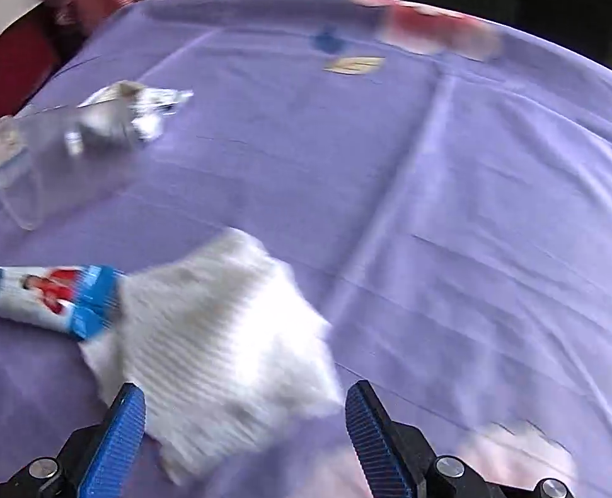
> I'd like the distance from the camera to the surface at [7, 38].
82.0 cm
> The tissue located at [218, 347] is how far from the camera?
13.4 cm
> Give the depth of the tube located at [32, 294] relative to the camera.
16.0 cm
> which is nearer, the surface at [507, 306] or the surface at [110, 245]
the surface at [507, 306]
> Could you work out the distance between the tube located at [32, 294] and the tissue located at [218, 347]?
11.0 cm
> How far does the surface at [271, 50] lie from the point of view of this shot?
31.3 cm
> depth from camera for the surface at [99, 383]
15.0 cm
